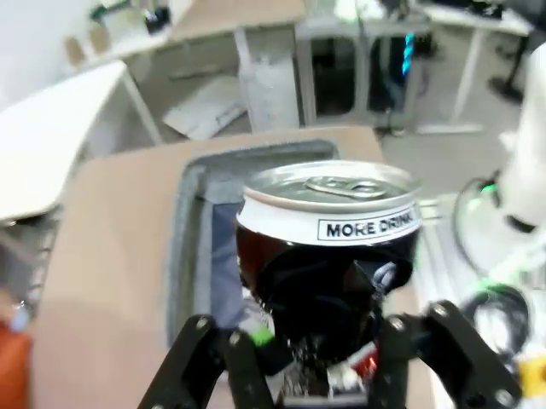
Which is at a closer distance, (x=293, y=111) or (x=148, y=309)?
(x=148, y=309)

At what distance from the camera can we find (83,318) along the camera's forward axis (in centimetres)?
38.8

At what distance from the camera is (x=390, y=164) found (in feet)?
5.078

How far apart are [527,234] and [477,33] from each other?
51.57 inches

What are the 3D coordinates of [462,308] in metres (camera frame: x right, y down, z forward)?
(0.312, 0.163, 0.426)

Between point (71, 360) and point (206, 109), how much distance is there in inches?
72.99

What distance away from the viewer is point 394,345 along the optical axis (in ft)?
0.287

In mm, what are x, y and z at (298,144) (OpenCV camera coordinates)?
(34, -88, 412)

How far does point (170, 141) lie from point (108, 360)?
1.717 m

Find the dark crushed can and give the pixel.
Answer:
(328, 256)

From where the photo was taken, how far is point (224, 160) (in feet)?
1.411

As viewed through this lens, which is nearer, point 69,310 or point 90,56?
point 69,310

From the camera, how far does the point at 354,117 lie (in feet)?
5.127

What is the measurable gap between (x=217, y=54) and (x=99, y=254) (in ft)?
8.185

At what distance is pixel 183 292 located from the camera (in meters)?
0.347

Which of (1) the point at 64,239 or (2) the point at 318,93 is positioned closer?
(1) the point at 64,239

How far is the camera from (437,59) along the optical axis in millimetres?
2116

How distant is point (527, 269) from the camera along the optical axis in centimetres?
42.4
